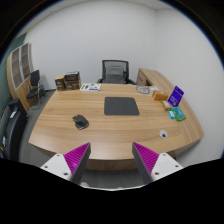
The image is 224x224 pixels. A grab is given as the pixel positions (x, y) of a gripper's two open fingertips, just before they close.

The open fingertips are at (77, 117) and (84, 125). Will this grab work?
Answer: No

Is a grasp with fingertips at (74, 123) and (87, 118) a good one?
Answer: Yes

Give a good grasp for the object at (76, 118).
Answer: [[73, 123], [85, 117]]

